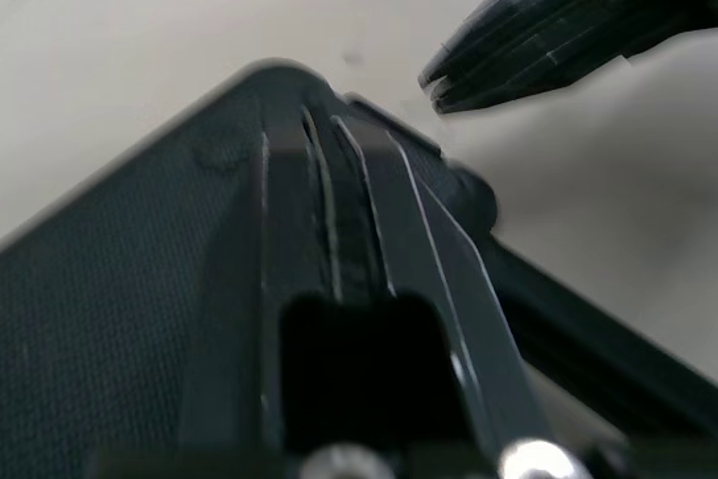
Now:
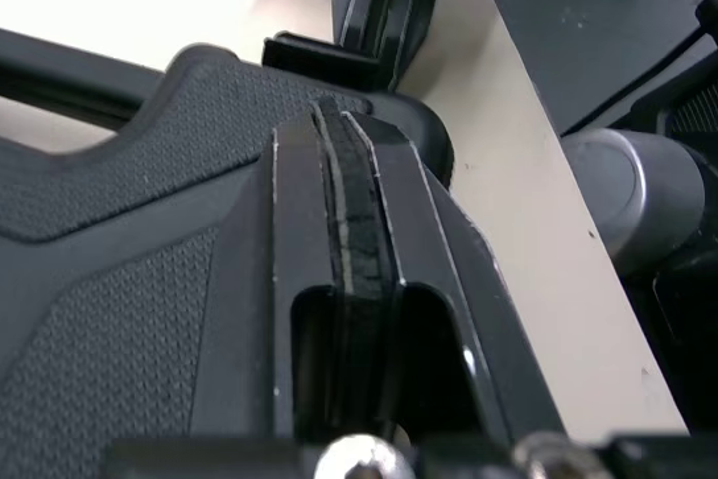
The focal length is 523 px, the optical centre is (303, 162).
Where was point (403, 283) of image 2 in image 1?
on the gripper
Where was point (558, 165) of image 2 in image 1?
out of view
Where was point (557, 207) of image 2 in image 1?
out of view
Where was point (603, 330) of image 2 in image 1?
out of view
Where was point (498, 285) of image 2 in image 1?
on the gripper
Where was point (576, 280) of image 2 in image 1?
out of view
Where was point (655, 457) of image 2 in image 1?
on the gripper
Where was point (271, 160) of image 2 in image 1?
on the gripper
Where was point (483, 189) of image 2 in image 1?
out of view
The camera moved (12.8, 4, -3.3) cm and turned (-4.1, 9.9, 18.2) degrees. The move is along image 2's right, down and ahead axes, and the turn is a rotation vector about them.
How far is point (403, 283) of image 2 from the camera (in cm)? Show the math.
Match in image 1: it moves with the camera, so can't triangulate
Estimated depth ≈ 5.7 cm
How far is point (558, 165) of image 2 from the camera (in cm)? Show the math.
Match in image 1: out of view, so can't triangulate
Estimated depth ≈ 15.7 cm
